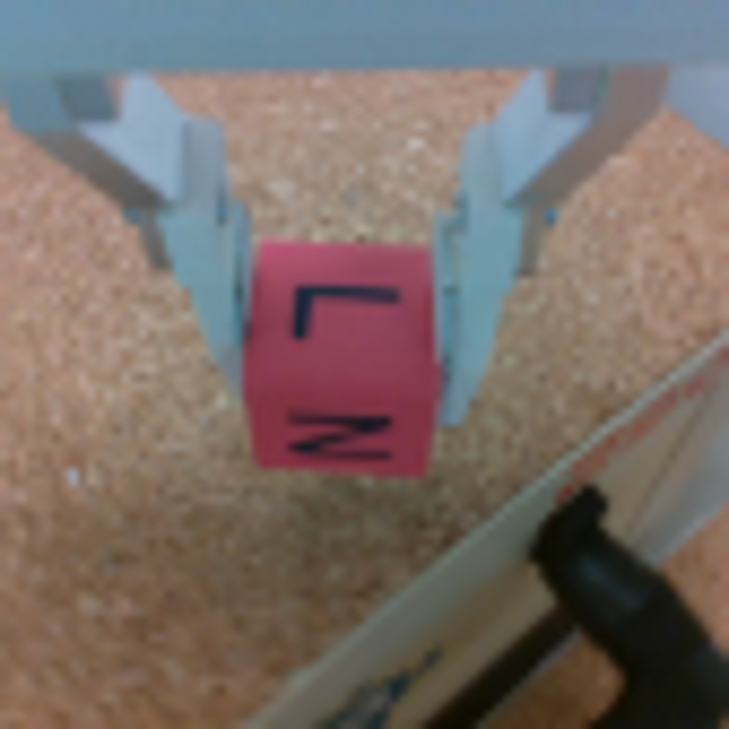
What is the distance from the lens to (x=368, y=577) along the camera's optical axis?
0.753 feet

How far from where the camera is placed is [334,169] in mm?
307

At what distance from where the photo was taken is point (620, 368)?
0.867ft

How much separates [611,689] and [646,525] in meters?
0.079

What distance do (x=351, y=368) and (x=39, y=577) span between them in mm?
110

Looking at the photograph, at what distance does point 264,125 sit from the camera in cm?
31.9

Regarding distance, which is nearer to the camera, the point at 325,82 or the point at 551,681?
the point at 325,82

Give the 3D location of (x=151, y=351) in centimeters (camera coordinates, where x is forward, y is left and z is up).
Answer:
(26.6, 6.5, 0.4)

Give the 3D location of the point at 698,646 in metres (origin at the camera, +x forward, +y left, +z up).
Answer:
(0.281, -0.099, -0.086)

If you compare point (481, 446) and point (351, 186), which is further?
point (351, 186)

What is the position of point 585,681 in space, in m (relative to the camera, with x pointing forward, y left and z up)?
(0.438, -0.101, -0.151)

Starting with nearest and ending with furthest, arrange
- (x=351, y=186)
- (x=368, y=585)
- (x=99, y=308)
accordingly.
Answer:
(x=368, y=585) → (x=99, y=308) → (x=351, y=186)

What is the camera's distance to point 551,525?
0.294m

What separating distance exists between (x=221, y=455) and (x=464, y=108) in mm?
157

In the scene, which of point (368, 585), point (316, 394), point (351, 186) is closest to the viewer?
point (316, 394)

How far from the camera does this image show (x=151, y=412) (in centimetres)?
25.5

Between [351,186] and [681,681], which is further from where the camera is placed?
[351,186]

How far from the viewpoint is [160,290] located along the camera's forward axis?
0.279 metres

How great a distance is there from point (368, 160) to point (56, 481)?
146 mm

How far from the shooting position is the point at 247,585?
228mm

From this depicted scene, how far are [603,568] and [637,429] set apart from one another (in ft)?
0.158

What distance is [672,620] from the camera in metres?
0.285

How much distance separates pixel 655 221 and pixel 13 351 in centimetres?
20.1
